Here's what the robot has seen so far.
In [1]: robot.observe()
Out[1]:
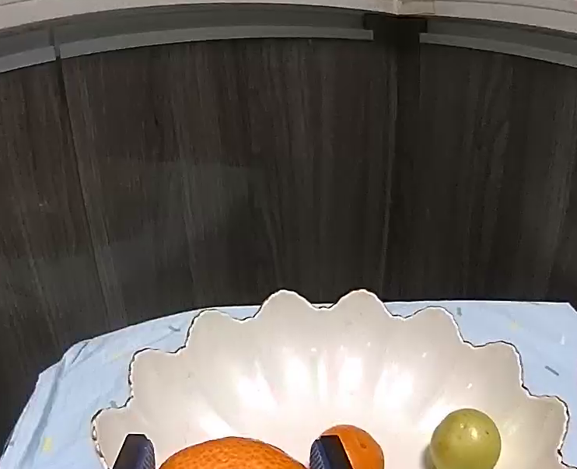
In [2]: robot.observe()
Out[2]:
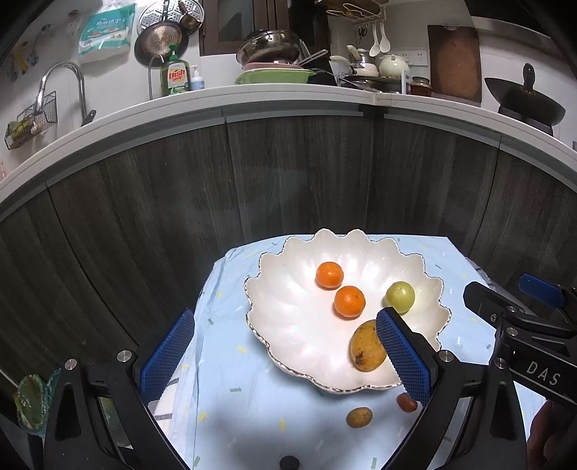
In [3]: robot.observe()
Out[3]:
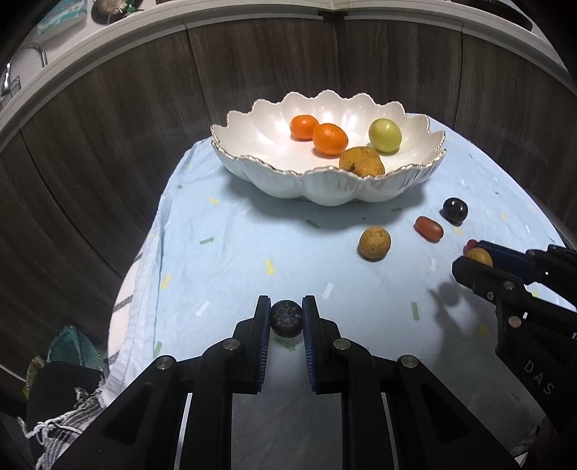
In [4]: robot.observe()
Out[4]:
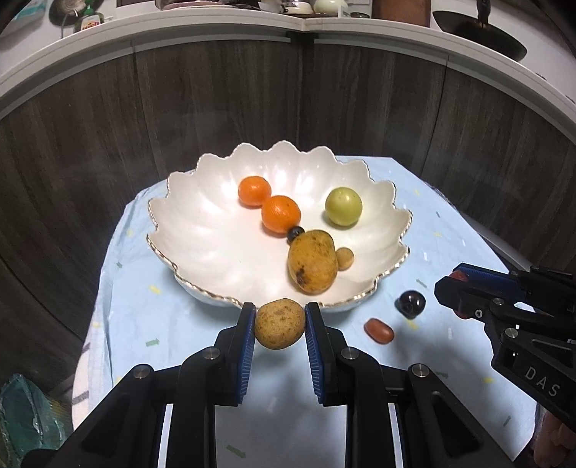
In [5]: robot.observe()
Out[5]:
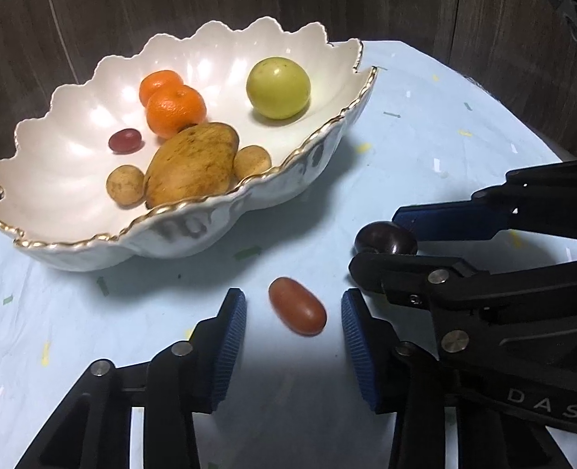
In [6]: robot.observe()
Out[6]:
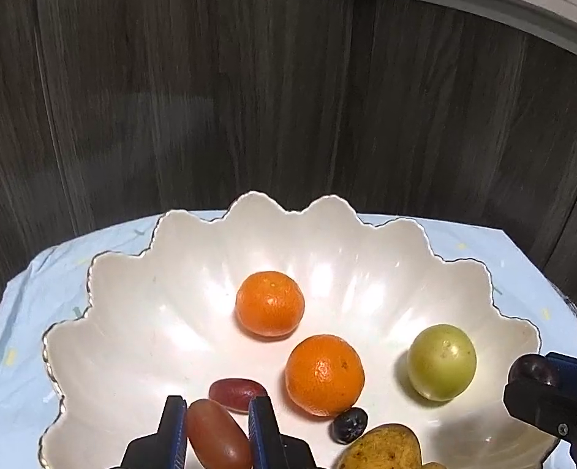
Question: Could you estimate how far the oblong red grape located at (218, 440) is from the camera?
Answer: 9.7 centimeters

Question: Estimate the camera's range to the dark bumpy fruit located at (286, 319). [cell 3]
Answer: 11.4 centimeters

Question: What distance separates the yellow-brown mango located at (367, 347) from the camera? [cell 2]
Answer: 22.8 centimeters

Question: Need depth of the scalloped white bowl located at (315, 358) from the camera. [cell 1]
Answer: 35.2 centimeters

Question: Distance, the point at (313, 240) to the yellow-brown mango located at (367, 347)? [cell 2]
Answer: 20.9 centimeters

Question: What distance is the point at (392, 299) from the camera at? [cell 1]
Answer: 75.8 centimeters

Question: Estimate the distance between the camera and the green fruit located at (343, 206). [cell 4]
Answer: 27.2 centimeters

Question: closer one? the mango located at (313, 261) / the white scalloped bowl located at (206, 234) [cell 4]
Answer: The mango

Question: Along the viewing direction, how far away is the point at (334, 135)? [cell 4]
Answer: 60.3 centimeters

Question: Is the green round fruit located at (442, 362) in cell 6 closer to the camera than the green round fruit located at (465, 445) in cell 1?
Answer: Yes

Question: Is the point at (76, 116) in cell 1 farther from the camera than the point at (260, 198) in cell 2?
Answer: No

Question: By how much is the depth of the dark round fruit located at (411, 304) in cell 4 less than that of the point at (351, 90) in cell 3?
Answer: 34.6 centimeters

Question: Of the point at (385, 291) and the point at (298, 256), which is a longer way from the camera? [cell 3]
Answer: The point at (298, 256)

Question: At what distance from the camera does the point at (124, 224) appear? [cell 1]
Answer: 45.9 centimeters

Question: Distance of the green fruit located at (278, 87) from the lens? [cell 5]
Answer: 17.7 centimeters

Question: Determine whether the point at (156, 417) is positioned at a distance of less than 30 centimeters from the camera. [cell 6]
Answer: Yes

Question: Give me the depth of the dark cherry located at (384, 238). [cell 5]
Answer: 12.2 centimeters

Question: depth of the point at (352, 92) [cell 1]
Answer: 60.0 centimeters

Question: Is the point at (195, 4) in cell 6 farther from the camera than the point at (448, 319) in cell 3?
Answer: Yes

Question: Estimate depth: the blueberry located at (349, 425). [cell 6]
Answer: 18.3 centimeters

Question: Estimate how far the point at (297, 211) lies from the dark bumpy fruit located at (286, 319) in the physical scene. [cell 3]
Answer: 12.8 centimeters

